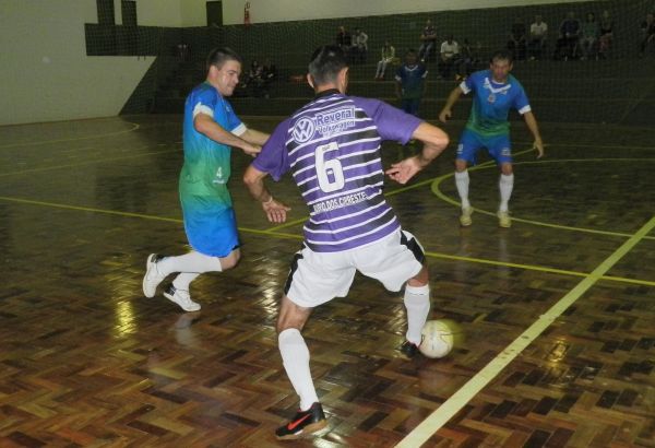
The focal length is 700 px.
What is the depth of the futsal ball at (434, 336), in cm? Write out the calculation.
Edge pixels: (437, 319), (437, 358)
Actual size ≈ 25.4 cm
Size in the image = 358 − 319 = 39 px
Distance = focal length × actual size ÷ size in the image = 700 × 25.4 ÷ 39 = 455.9 cm
